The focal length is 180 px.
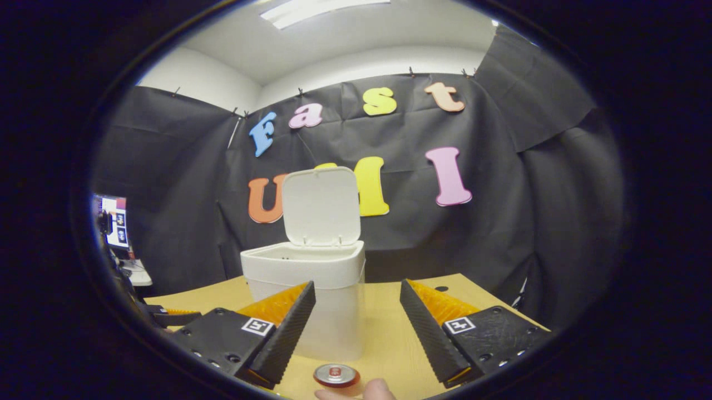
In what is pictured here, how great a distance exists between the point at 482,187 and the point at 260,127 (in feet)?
4.715

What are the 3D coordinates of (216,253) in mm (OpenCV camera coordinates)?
(-922, 359, 837)

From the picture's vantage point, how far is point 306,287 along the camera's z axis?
0.128 metres

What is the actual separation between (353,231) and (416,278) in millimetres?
509

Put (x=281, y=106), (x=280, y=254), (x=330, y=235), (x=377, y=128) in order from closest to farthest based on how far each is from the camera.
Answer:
1. (x=280, y=254)
2. (x=330, y=235)
3. (x=377, y=128)
4. (x=281, y=106)

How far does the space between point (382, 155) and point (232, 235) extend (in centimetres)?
104.5

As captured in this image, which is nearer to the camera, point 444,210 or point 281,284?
point 281,284

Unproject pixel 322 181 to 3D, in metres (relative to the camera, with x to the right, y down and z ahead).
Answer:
(-0.086, -0.065, 0.419)

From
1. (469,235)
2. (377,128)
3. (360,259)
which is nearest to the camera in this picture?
(360,259)

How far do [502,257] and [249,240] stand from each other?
1.345 meters

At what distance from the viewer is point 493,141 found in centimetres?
62.2

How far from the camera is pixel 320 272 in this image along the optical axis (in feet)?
0.706

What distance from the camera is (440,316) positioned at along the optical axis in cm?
7.6

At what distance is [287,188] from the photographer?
1.398 ft

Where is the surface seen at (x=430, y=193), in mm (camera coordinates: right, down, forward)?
(312, -56, 718)

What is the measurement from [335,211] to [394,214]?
397mm

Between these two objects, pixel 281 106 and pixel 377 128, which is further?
pixel 281 106

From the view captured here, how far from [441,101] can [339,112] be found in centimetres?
60.2

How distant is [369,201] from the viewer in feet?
2.589

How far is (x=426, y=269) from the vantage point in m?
0.705

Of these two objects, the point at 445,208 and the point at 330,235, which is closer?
the point at 330,235

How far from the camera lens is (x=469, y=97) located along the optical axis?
25.71 inches

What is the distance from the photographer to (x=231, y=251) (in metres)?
0.898
